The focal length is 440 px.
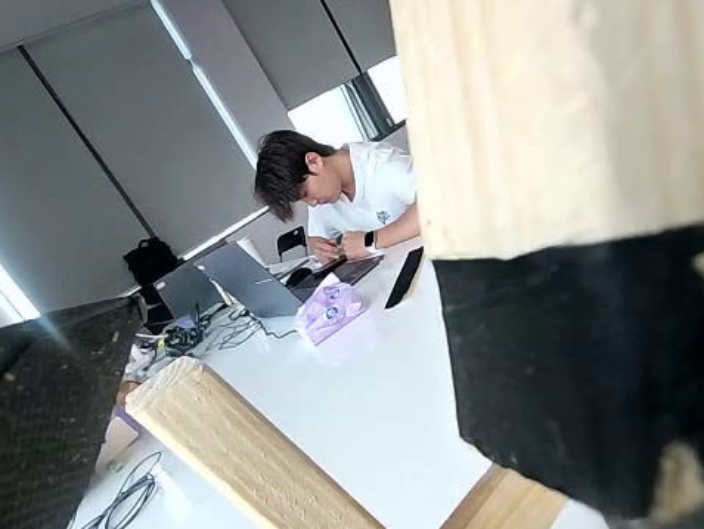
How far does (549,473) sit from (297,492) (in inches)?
2.31

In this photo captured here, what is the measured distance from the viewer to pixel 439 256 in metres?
0.090

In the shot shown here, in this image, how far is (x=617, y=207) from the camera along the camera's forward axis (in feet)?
0.216

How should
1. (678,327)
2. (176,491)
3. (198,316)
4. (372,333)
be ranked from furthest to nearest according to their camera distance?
(198,316) > (372,333) > (176,491) > (678,327)

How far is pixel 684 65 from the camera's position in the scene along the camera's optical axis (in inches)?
2.62

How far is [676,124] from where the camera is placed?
0.066 m

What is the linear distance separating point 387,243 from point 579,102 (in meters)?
1.038

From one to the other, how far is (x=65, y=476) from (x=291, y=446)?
0.176ft

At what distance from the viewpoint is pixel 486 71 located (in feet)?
0.250

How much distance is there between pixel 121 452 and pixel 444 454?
0.678 m

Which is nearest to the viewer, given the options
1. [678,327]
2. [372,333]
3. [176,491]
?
[678,327]

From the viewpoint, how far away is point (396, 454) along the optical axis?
415 mm

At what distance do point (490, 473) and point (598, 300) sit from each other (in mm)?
109

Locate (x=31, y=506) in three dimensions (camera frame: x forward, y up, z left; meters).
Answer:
(0.058, -0.033, 0.044)

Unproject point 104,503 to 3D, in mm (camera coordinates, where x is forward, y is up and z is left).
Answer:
(639, -357, 372)

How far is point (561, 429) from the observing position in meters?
0.071

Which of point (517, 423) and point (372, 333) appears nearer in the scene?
point (517, 423)

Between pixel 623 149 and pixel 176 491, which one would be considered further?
pixel 176 491

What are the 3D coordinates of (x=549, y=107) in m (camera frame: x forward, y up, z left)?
(0.070, 0.023, -0.029)

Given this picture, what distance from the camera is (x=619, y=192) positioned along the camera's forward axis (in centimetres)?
6.6

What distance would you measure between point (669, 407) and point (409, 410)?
1.390ft

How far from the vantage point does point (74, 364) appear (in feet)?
0.222

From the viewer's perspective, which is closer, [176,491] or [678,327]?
[678,327]
